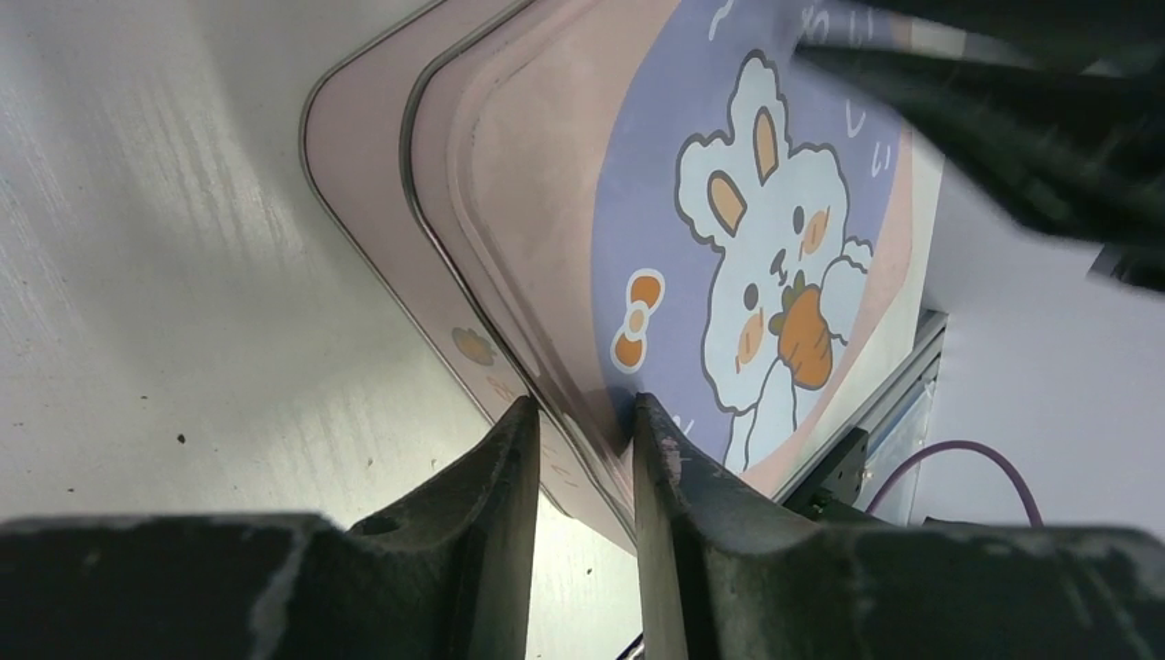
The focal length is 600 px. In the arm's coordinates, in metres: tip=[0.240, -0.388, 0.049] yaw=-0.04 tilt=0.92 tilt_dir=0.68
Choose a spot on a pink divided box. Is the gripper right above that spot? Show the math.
Pink divided box: at (620, 195)
Going straight down, the gripper lands at: (480, 360)
Gap right in the image ≈ -0.003 m
Gap up in the image ≈ 0.053 m
Image right, in the arm's axes = (cos(yaw), sin(yaw)) = (cos(-0.04), sin(-0.04)) = (0.999, -0.040)
Image up, in the arm's axes = (-sin(yaw), cos(yaw)) = (0.040, 0.999)
Move = gap right · image right + gap up · image up = -0.003 · (0.999, -0.040) + 0.053 · (0.040, 0.999) = (-0.001, 0.053) m
Goal = tip + move = (0.240, -0.388) + (-0.001, 0.053) = (0.239, -0.335) m
Length of the move = √((-0.001)² + 0.053²) = 0.053 m
Lined up (within 0.02 m)? 0.053 ≥ 0.02, so no
